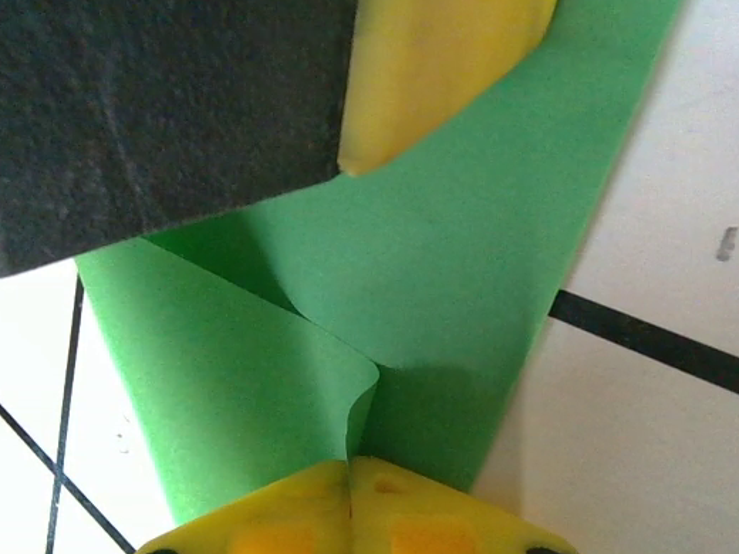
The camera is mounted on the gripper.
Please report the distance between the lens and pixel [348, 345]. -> That's 0.092 m.
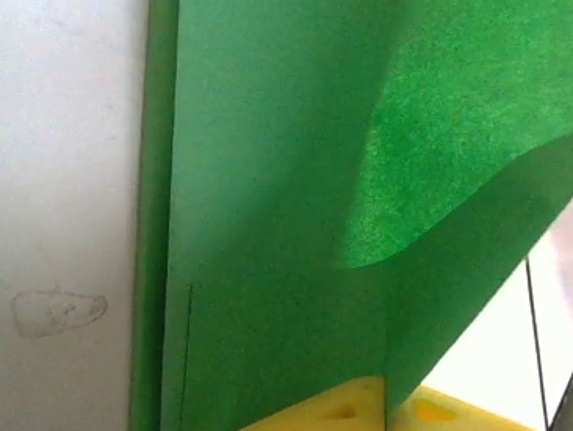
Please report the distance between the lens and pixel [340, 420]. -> That's 0.078 m.
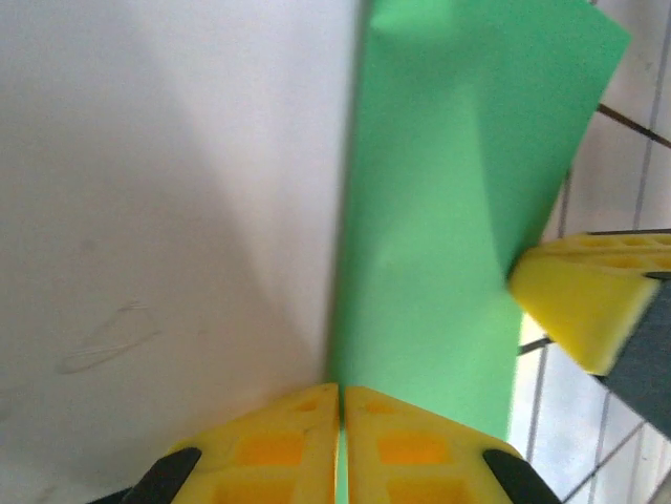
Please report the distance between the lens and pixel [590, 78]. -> That's 0.154 m.
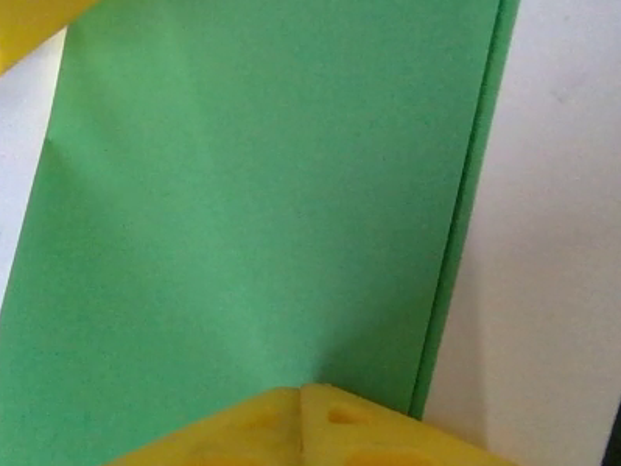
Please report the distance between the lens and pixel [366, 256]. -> That's 0.088 m.
